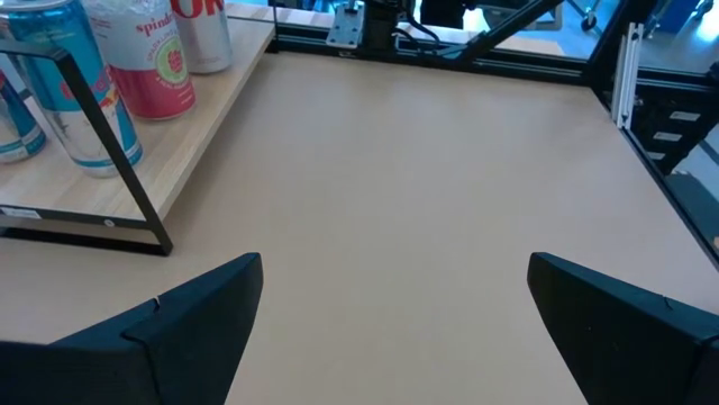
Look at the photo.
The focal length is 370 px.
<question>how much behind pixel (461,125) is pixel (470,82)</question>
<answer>Roughly 85mm</answer>
